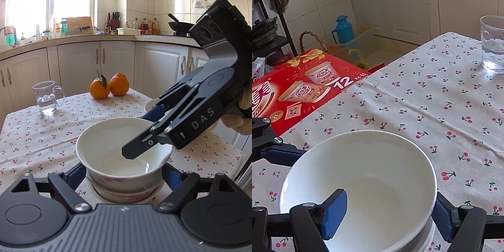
What's the distance to the cherry-print tablecloth @ (490, 127) from the camera position? 309mm
Guess how far the surface at (394, 28) is from the lens. 1621mm
closer to camera: the surface at (336, 116) or the surface at (405, 136)? the surface at (405, 136)
For this image, determine the depth of the surface at (310, 40). 1630mm
If you measured straight from the surface at (420, 92) to the cherry-print tablecloth @ (490, 127) with a ruler, what would you get? 136mm
Please tell me the depth of the surface at (386, 173) as seen from the camera. 175mm
For my depth test, please say which of the surface at (420, 92) and the surface at (262, 138) is the farther object. the surface at (420, 92)
What distance separates the surface at (262, 138) from the surface at (310, 40)? 1644mm
